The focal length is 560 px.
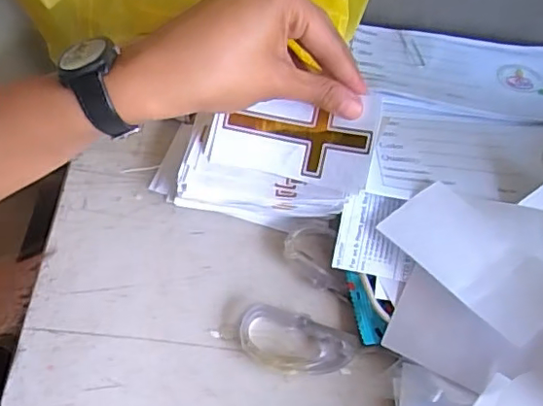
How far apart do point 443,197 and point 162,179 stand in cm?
18.6

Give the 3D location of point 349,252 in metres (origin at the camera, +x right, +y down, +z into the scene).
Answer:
(0.048, 0.030, 0.344)

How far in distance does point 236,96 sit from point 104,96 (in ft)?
0.23

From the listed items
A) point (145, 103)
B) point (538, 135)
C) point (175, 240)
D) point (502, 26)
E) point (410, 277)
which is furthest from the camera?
point (502, 26)

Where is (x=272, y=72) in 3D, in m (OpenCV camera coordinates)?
(0.001, -0.072, 0.309)

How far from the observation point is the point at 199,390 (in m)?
0.33

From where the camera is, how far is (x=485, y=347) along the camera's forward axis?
30.0cm

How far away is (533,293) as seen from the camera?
0.31 meters

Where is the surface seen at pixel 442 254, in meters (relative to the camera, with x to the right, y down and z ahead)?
(0.099, 0.030, 0.329)

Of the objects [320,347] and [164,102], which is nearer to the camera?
[164,102]

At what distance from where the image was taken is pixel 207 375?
331 millimetres

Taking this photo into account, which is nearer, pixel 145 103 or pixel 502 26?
pixel 145 103

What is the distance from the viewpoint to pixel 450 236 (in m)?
0.34

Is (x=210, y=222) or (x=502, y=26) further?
(x=502, y=26)

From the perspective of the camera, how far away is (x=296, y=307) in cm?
35.0

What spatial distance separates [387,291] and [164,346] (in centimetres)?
13.7

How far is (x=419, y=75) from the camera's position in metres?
0.44

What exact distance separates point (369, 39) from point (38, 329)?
0.33 meters

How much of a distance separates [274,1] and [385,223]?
0.14 metres

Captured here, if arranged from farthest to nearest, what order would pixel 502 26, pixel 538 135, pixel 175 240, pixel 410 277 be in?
pixel 502 26, pixel 538 135, pixel 175 240, pixel 410 277

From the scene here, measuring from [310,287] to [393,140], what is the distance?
121 mm

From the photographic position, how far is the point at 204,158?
369 mm

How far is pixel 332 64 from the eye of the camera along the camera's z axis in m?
0.33
